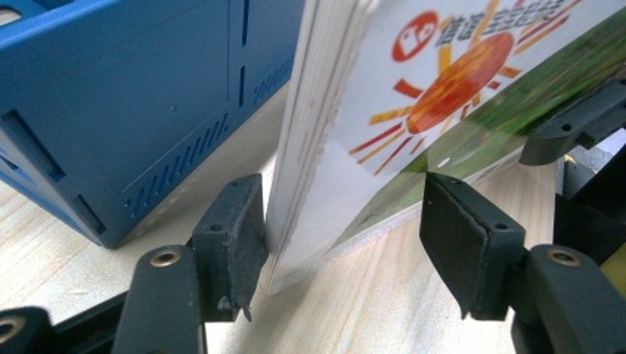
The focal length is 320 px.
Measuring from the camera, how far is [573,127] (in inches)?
5.61

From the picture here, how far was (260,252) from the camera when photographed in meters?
0.091

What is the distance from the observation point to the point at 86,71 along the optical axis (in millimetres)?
75

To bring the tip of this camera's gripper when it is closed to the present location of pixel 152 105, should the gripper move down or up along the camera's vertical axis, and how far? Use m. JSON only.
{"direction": "up", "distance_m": 0.031}

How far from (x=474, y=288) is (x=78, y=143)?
0.343 feet

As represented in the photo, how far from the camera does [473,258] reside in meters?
0.071

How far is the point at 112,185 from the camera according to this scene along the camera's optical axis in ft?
0.346

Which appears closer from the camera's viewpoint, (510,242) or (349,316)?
(510,242)

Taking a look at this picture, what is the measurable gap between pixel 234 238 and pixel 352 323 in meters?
0.084

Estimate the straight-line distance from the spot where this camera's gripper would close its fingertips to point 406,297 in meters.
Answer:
0.065

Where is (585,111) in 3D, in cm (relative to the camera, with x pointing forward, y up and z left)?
(14.7, 3.1, -12.6)

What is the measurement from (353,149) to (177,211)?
10.5 cm

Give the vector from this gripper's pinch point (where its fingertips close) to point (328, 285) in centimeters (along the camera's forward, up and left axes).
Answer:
(2.5, -4.0, 0.3)

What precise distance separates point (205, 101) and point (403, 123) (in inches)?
3.55

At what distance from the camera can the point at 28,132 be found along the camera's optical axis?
0.071 metres

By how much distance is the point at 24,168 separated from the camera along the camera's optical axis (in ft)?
0.280

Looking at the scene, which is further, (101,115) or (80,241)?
(80,241)

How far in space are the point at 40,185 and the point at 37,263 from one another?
45 mm

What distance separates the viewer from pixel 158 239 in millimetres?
134

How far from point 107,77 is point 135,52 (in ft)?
0.033

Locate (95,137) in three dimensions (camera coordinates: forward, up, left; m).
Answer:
(0.088, 0.011, 0.061)

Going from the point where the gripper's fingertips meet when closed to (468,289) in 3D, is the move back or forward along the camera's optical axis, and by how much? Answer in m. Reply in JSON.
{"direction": "back", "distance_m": 0.040}

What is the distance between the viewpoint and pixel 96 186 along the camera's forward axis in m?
0.099

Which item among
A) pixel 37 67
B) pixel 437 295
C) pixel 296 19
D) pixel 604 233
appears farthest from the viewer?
pixel 604 233

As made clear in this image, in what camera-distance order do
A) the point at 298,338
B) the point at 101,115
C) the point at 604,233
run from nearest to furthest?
the point at 101,115, the point at 298,338, the point at 604,233

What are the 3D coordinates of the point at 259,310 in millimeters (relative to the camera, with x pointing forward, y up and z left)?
(127, -53, 21)

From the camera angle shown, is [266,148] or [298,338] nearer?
[298,338]
